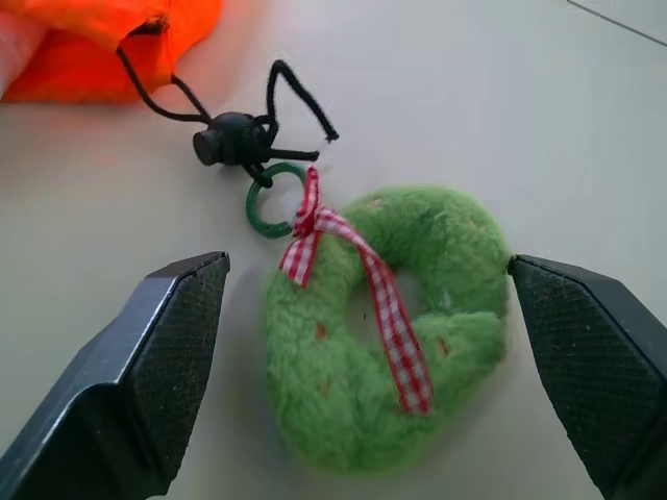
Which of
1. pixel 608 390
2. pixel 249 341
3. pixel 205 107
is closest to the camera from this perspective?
pixel 608 390

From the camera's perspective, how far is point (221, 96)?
0.471 ft

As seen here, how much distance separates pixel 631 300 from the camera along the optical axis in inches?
2.74

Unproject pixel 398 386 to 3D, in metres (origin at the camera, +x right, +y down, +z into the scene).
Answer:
(0.014, 0.027, 0.082)

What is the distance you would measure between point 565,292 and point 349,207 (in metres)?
0.055

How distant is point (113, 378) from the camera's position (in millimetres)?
56

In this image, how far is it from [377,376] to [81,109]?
136mm

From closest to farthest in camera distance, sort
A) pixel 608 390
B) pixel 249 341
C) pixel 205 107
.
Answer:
pixel 608 390, pixel 249 341, pixel 205 107

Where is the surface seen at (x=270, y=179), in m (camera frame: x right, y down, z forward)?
(-0.018, -0.021, 0.124)

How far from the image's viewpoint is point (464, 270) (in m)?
0.100

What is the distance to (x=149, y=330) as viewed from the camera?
0.064m

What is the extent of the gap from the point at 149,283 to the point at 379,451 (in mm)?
54

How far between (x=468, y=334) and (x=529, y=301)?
17 millimetres

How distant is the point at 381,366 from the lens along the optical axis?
0.278 ft

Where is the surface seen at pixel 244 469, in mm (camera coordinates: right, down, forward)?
(-18, 45, 84)

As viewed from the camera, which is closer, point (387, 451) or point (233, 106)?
point (387, 451)

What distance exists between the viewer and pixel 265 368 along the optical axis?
0.099m

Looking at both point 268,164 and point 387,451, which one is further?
point 268,164

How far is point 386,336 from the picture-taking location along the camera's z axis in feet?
0.287

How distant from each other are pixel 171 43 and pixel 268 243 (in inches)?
2.99

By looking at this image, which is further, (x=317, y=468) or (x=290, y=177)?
(x=290, y=177)

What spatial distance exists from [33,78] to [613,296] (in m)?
0.172

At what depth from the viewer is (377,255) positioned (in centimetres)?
10.0
